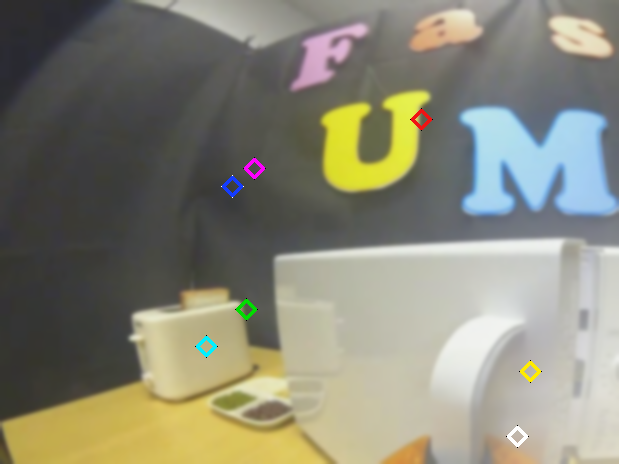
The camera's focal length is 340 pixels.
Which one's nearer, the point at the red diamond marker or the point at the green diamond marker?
the point at the red diamond marker
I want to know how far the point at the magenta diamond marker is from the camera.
42.2 inches
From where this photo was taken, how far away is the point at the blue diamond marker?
43.0 inches
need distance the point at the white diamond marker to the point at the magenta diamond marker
41.8 inches
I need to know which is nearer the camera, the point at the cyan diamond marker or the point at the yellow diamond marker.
the point at the yellow diamond marker
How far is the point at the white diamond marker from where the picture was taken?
3.6 inches
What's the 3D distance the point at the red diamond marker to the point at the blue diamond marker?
23.9 inches
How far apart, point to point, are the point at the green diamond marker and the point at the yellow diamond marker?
37.1 inches
